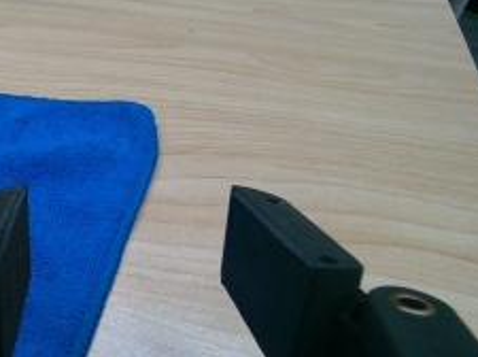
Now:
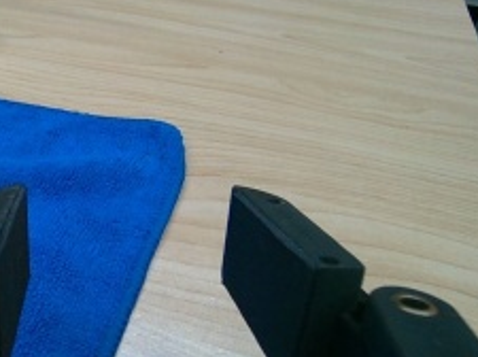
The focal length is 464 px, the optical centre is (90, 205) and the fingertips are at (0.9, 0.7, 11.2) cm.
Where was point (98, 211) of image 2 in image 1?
[70, 196]
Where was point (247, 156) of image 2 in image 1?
[220, 131]
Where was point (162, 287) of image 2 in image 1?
[138, 269]
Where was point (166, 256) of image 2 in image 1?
[141, 237]
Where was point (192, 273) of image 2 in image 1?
[168, 252]
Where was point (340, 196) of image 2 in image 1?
[317, 166]
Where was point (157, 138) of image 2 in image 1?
[128, 119]
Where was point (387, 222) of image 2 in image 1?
[366, 188]
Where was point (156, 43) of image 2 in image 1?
[124, 25]
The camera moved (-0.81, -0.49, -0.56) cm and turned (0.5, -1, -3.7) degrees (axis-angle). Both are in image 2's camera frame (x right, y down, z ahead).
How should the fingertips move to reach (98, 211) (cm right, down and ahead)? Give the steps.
Same point in image 1: (70, 196)
Lens distortion: small
Without the rotation = (70, 196) rotated by (-0.5, 1, 3.7) degrees = (79, 199)
Parallax in x = 79 - 98 = -19 px
Pixels from centre = 79 - 90 = -11 px
Depth = (focal length * move right - pixels from centre * move ahead) / parallax = (464 * (-0.81) - (-11) * (-0.56)) / (-19) = (-375.84 - 6.16) / (-19) = -382 / (-19) = 20.1 cm
Right of the camera = (x - centre x) * depth / focal length = (98 - 90) * 20.1 / 464 = 0.3 cm
Down from the camera = (y - centre y) * depth / focal length = (211 - 205) * 20.1 / 464 = 0.3 cm
Offset = (right, down, depth) - fingertips = (0.3, 0.3, 20.1) - (0.9, 0.7, 11.2) = (-0.6, -0.4, 8.9) cm
Between the fingers? no
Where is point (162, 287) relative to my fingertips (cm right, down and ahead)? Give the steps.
Same point in image 1: (138, 269)
Lens distortion: small
Without the rotation = (138, 269) rotated by (-0.5, 1, 3.7) degrees = (142, 276)
Parallax in x = 142 - 162 = -20 px
Pixels from centre = 142 - 90 = 52 px
Depth = (focal length * move right - pixels from centre * move ahead) / parallax = (464 * (-0.81) - 52 * (-0.56)) / (-20) = (-375.84 - (-29.12)) / (-20) = -346.72 / (-20) = 17.3 cm
Right of the camera = (x - centre x) * depth / focal length = (162 - 90) * 17.3 / 464 = 2.7 cm
Down from the camera = (y - centre y) * depth / focal length = (287 - 205) * 17.3 / 464 = 3.1 cm
Offset = (right, down, depth) - fingertips = (2.7, 3.1, 17.3) - (0.9, 0.7, 11.2) = (1.8, 2.4, 6.1) cm
Between the fingers? no
